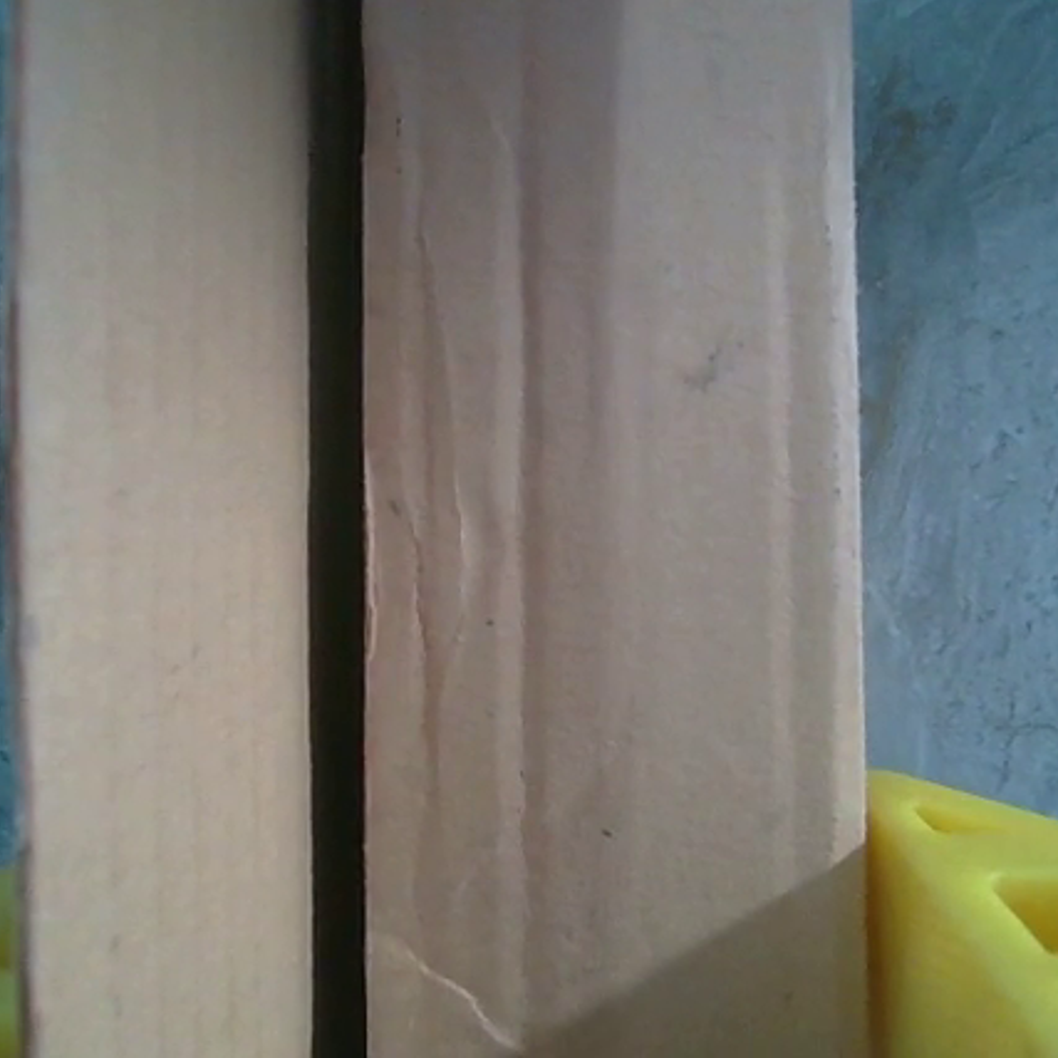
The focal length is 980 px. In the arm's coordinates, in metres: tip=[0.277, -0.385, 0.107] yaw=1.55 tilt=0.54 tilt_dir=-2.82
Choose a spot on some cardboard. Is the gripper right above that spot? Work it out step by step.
Cardboard: pixel (618, 704)
Spot straight below the gripper: (580, 830)
Error right in the picture: about 0.007 m
Error up in the picture: about 0.017 m
Picture right, in the arm's axes = (cos(yaw), sin(yaw)) = (cos(1.55), sin(1.55)) = (0.021, 1.000)
Picture up, in the arm's axes = (-sin(yaw), cos(yaw)) = (-1.000, 0.021)
Move = error right * picture right + error up * picture up = 0.007 * (0.021, 1.000) + 0.017 * (-1.000, 0.021) = (-0.017, 0.007) m
Goal = tip + move = (0.277, -0.385) + (-0.017, 0.007) = (0.260, -0.378) m
Distance to move = sqrt((-0.017)^2 + 0.007^2) = 0.018 m
Lined up (within 0.02 m)? 0.018 < 0.02, so yes
